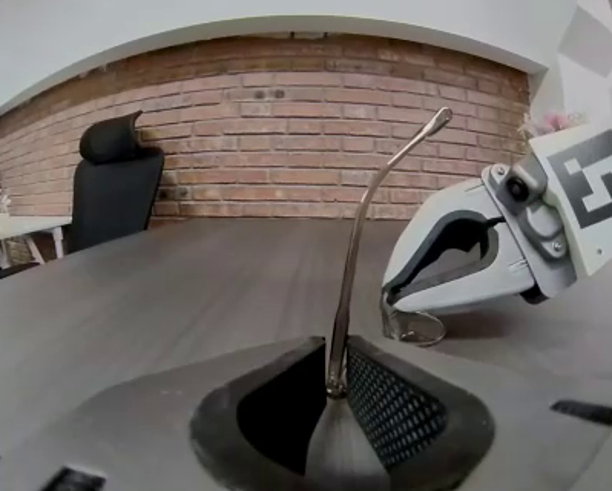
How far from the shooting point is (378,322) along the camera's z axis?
217mm

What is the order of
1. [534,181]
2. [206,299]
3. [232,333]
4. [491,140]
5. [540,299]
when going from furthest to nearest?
[491,140] > [206,299] > [232,333] > [540,299] > [534,181]

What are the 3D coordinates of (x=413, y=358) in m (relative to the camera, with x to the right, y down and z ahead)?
(0.041, 0.045, 0.081)

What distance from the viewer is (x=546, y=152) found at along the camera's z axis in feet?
0.320

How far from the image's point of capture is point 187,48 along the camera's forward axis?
0.692m

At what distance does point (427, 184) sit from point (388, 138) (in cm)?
22.6

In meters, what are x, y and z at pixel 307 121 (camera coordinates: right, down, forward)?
(-0.002, -0.432, 0.745)

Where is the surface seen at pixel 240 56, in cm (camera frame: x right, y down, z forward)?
(-26.8, -69.2, 69.3)

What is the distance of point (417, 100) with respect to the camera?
2.262 ft

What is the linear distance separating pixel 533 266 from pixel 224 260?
0.404m

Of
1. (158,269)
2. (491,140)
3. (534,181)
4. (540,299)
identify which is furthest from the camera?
(491,140)

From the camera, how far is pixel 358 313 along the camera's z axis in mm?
234

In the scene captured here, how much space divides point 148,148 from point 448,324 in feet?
3.160

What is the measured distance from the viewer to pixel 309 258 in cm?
40.0

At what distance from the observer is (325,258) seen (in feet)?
1.306

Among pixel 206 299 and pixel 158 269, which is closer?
pixel 206 299

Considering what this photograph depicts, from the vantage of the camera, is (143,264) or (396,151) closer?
(143,264)

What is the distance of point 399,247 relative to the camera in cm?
17.1

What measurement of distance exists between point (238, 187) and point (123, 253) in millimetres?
483

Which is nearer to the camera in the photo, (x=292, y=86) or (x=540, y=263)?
(x=540, y=263)

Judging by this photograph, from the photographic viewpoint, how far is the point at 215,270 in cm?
35.0

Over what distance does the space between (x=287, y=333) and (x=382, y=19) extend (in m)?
0.889

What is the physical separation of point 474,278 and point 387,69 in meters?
0.869
